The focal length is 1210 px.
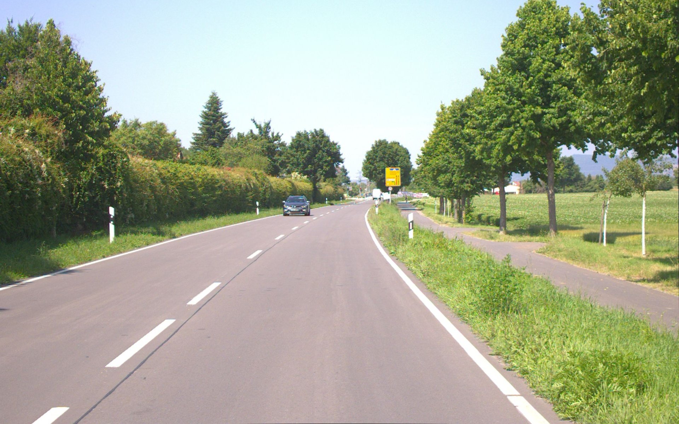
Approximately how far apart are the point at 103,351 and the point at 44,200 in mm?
19626

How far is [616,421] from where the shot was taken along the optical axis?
7.80m

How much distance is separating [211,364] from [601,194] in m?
38.6

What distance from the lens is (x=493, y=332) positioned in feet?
42.4

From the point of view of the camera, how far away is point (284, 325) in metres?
14.2

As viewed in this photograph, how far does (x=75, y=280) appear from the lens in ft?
69.0

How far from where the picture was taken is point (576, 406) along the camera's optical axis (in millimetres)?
8278

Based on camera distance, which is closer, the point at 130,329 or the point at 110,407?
the point at 110,407

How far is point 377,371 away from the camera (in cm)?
1054

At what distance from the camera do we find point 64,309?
15844mm

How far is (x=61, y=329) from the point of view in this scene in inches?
537

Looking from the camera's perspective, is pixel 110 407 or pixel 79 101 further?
pixel 79 101

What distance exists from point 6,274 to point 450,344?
10766 mm

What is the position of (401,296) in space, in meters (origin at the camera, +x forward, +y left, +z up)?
(18.05, -0.96, -1.32)

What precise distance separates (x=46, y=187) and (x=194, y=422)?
22622 mm

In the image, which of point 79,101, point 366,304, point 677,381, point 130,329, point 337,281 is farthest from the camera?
point 79,101

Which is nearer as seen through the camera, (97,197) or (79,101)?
(79,101)

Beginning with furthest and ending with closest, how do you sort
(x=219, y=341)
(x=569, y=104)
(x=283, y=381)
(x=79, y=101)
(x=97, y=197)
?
1. (x=569, y=104)
2. (x=97, y=197)
3. (x=79, y=101)
4. (x=219, y=341)
5. (x=283, y=381)

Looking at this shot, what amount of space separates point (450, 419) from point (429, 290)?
35.9ft

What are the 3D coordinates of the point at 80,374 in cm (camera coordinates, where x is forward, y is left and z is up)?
(1035, 219, -141)

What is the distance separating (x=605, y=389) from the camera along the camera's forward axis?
8170 mm

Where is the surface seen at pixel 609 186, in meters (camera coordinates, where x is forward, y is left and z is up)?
(48.10, -10.80, 0.84)

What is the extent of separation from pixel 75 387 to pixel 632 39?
18.4 meters
